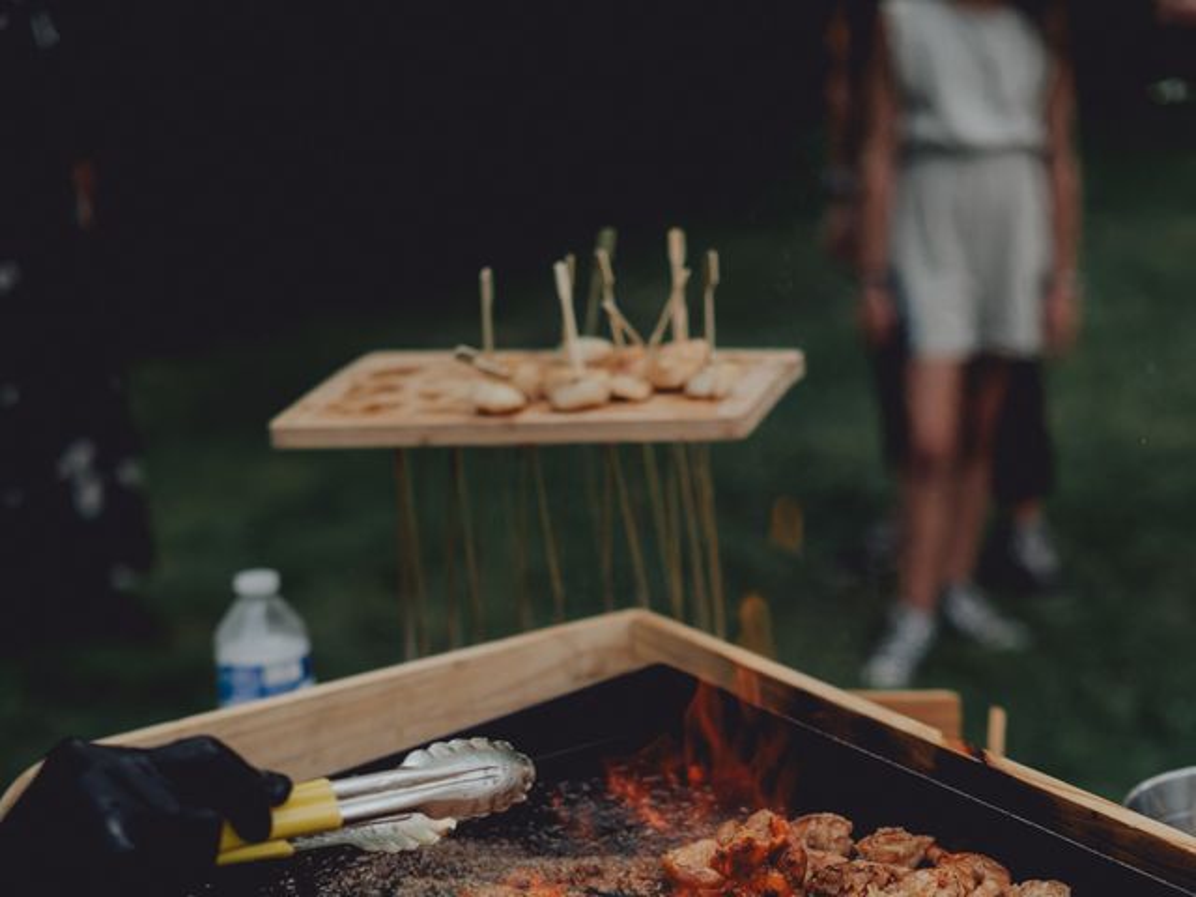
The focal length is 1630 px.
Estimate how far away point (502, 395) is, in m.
3.014
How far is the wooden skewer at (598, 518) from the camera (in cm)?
330.9
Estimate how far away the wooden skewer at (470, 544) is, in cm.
331.4
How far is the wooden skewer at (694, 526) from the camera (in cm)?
338.1
